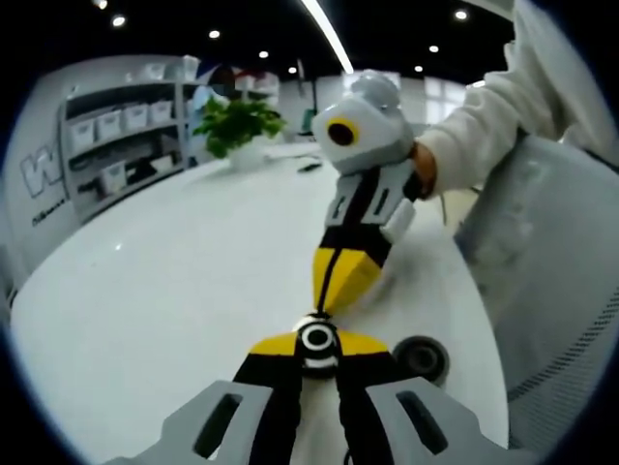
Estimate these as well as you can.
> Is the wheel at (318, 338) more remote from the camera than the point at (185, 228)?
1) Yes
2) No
2
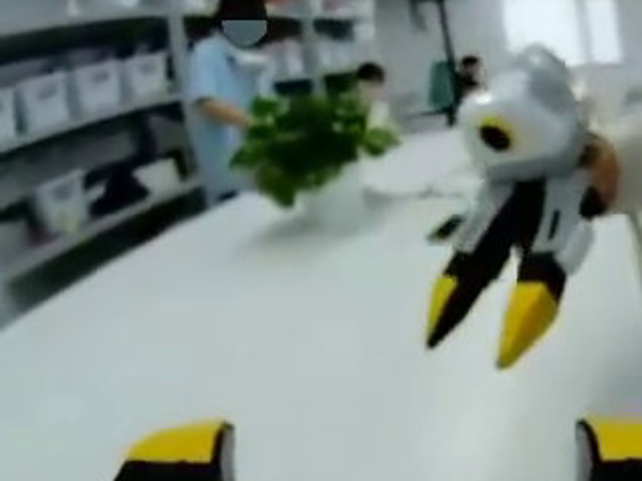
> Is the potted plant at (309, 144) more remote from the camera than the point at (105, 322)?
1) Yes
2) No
1
